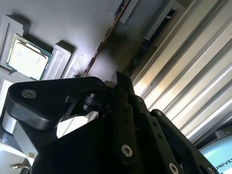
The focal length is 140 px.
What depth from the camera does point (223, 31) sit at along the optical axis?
14.7cm

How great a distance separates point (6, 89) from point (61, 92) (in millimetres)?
139

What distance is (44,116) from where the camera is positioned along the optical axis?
6.7cm

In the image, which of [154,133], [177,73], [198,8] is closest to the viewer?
[154,133]

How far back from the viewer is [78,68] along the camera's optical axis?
15.5 centimetres

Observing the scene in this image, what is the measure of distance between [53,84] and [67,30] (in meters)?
0.07

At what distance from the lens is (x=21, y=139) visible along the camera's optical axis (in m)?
0.07

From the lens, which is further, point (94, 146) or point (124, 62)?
point (124, 62)

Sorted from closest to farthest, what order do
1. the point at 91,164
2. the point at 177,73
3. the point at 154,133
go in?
the point at 91,164 → the point at 154,133 → the point at 177,73

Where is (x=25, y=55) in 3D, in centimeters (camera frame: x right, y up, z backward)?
(-8.8, 3.0, -13.9)

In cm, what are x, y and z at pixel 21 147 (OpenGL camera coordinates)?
(-4.4, -2.9, -6.6)

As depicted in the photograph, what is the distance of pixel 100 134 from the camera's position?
7.6 centimetres

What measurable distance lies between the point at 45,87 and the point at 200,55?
0.16 metres

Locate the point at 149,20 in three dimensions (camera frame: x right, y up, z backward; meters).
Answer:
(0.031, 0.062, -0.133)

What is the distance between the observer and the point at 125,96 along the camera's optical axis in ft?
0.36

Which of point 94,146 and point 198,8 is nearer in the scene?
point 94,146

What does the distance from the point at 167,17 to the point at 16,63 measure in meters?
0.15

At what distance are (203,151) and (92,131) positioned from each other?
0.605 feet

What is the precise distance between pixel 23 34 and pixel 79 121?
0.12 meters

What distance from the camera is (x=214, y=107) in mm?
189

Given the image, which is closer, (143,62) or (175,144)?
(175,144)

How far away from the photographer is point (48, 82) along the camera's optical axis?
8.7cm

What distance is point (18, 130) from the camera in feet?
0.22
